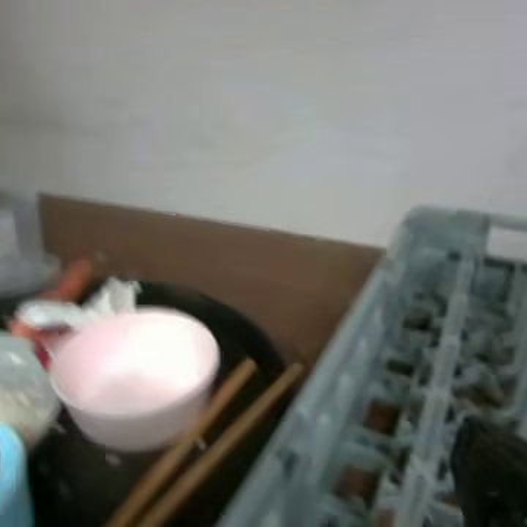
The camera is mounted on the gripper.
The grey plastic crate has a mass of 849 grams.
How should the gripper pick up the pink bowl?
Grip it gently by the rim and keep it level in case there is something inside.
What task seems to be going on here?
Possibly sorting or clearing dishes
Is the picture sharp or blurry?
Blurry and soft
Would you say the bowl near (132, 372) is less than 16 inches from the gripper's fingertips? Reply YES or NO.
YES
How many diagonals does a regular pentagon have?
A regular pentagon has five diagonals.
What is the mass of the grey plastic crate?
The grey plastic crate has a mass of 849 grams.
